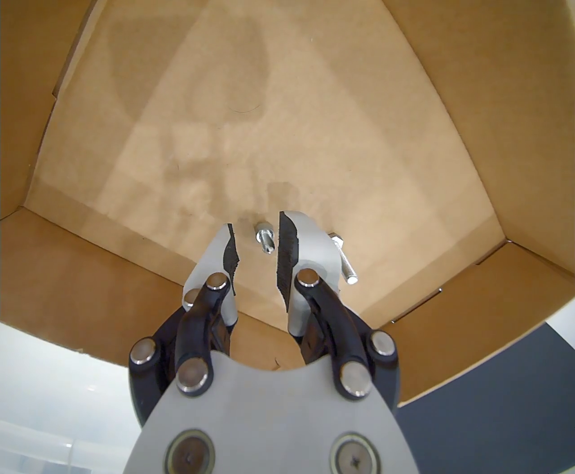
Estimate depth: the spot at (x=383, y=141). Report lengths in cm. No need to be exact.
12 cm.
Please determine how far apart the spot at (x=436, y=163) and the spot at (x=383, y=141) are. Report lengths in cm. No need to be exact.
4 cm.
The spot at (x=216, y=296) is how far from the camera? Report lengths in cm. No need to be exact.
8 cm.
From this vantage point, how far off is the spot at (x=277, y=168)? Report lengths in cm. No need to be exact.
13 cm.
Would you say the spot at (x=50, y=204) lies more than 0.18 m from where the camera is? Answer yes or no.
No.
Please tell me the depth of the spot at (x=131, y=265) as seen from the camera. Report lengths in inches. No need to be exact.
6 in.
